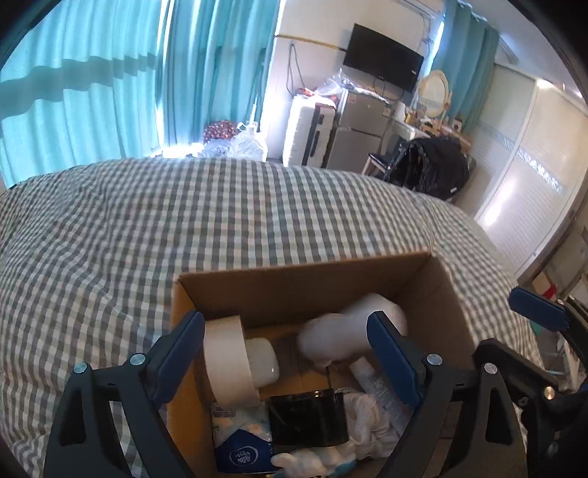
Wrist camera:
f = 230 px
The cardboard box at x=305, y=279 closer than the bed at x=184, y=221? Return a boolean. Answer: True
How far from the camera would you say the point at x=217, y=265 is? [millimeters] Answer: The camera is 262mm from the point at x=217, y=265.
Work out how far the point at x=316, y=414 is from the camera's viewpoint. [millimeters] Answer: Depth: 130mm.
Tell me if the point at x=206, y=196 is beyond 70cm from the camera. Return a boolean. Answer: False
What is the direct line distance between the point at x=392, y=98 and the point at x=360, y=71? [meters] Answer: Just about 0.409m.
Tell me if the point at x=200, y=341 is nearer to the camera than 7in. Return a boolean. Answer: True
